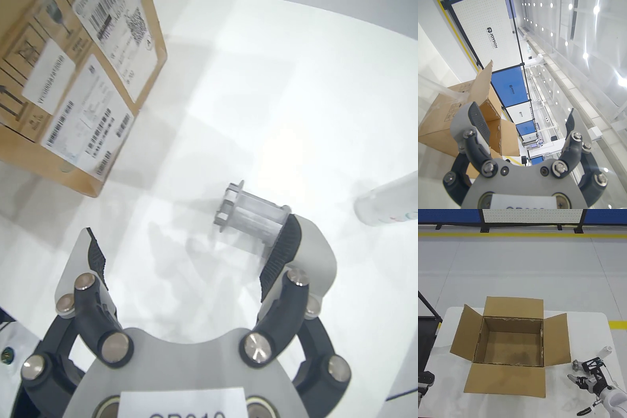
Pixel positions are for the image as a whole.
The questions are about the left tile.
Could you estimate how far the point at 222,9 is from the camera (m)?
Looks like 0.283 meters.
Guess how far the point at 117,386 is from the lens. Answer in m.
Depth: 0.049 meters.
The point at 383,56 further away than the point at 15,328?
no
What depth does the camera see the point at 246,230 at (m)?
0.195 meters, roughly.
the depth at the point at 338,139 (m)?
The point at 338,139 sits about 0.237 meters away.
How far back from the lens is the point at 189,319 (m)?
It's about 0.218 meters away.
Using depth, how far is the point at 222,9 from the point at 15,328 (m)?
approx 0.903 meters
